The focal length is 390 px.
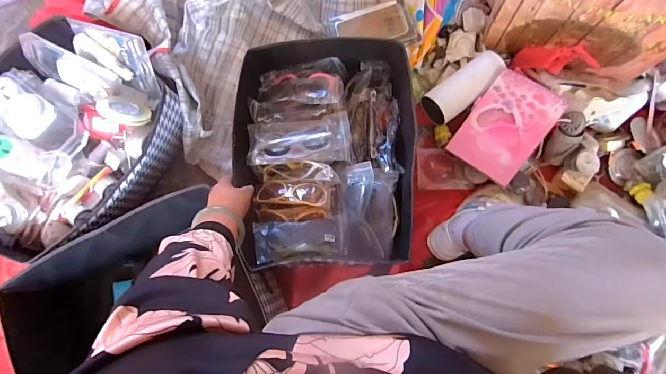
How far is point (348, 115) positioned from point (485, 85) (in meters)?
0.30

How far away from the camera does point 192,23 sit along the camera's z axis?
0.84 m

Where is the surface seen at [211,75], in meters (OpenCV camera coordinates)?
(-0.283, -0.260, 0.897)

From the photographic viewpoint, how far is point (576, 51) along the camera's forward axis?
2.501 feet

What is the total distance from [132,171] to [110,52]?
23.8 centimetres

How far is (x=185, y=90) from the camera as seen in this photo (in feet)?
2.62

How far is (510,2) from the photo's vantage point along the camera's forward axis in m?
0.70

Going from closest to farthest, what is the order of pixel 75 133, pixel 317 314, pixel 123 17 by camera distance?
pixel 317 314
pixel 75 133
pixel 123 17

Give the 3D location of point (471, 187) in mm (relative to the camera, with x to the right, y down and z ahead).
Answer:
(312, 1, 870)

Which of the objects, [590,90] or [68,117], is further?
[590,90]

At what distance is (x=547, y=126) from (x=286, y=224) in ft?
1.81

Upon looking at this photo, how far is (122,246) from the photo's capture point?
29.40 inches

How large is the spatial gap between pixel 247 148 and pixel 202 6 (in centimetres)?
32.1

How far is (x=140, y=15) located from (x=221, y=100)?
23.1 cm

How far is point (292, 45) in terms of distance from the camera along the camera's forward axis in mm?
750

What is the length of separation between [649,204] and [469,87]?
42.0cm

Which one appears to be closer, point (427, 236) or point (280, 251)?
point (280, 251)

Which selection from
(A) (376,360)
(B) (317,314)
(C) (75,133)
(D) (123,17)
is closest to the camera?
(A) (376,360)

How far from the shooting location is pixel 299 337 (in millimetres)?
268

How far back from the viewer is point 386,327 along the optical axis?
411 mm

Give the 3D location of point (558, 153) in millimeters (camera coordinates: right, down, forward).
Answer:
(493, -74, 844)

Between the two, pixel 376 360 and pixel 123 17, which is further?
pixel 123 17

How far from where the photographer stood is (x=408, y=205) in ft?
2.26
